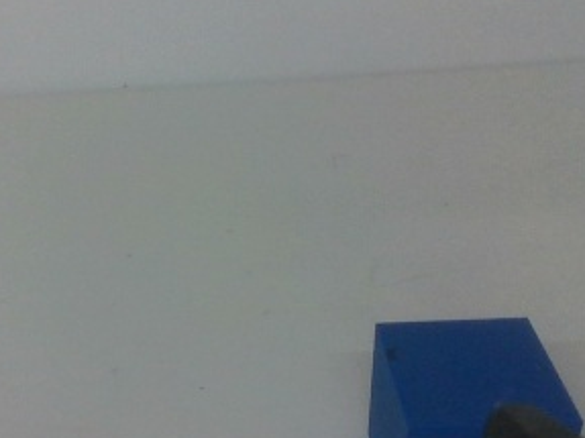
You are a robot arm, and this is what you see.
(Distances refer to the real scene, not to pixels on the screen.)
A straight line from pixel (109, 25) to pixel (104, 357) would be 0.298 metres long.
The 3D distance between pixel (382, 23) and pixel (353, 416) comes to 0.348 metres.
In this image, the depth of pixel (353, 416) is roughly 0.352 metres.
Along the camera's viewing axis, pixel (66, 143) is 0.568 metres out.
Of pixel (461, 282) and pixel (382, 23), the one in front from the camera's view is pixel (461, 282).
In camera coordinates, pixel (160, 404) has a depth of 0.358 metres.
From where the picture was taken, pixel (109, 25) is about 0.610 metres away.
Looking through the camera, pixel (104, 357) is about 0.383 metres away.
